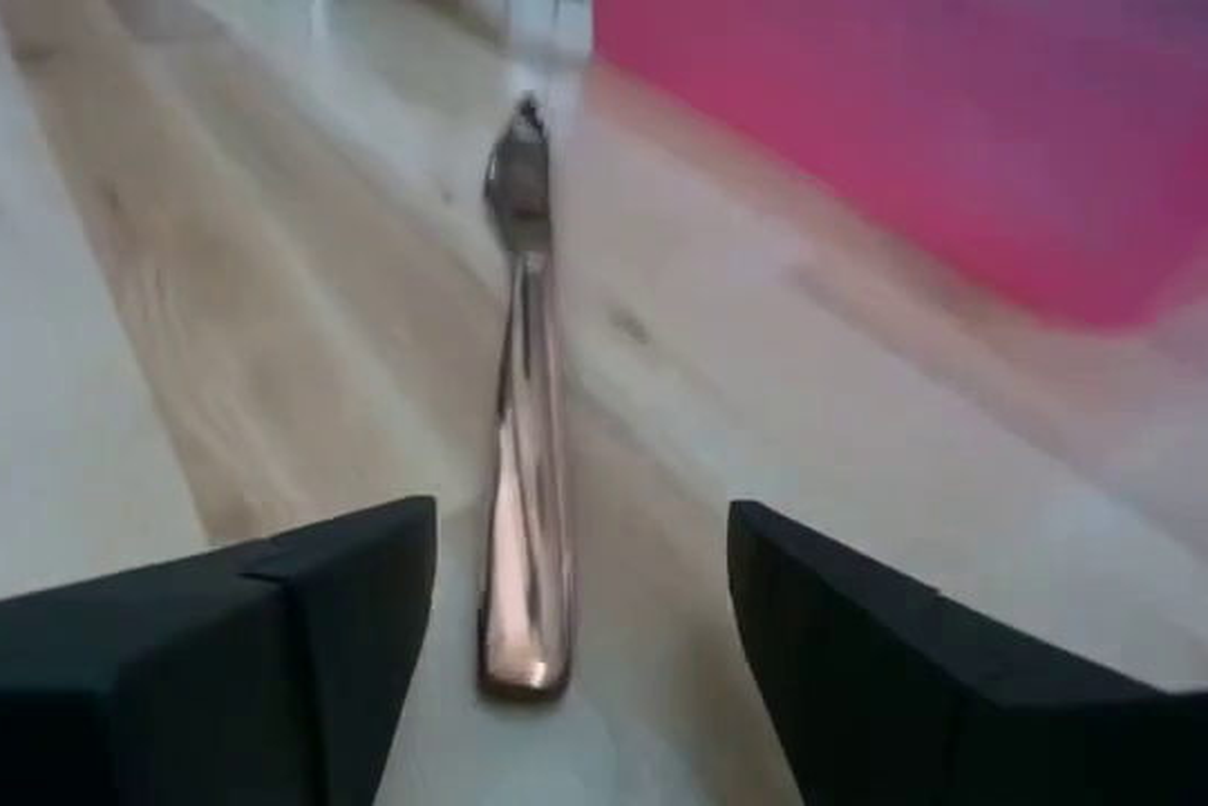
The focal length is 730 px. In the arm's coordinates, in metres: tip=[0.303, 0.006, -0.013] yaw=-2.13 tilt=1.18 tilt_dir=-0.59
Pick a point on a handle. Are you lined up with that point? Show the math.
Handle: at (524, 641)
Where the gripper would land if lowered straight down: (576, 556)
Error right in the image ≈ -0.008 m
Error up in the image ≈ -0.015 m
Image right, in the arm's axes = (cos(yaw), sin(yaw)) = (cos(-2.13), sin(-2.13)) = (-0.531, -0.848)
Image up, in the arm's axes = (-sin(yaw), cos(yaw)) = (0.848, -0.531)
Move = error right * image right + error up * image up = -0.008 * (-0.531, -0.848) + (-0.015) * (0.848, -0.531) = (-0.008, 0.015) m
New position = tip + move = (0.303, 0.006) + (-0.008, 0.015) = (0.295, 0.021) m
Distance to move = sqrt((-0.008)^2 + 0.015^2) = 0.017 m
Lined up (within 0.02 m)? 0.017 < 0.02, so yes
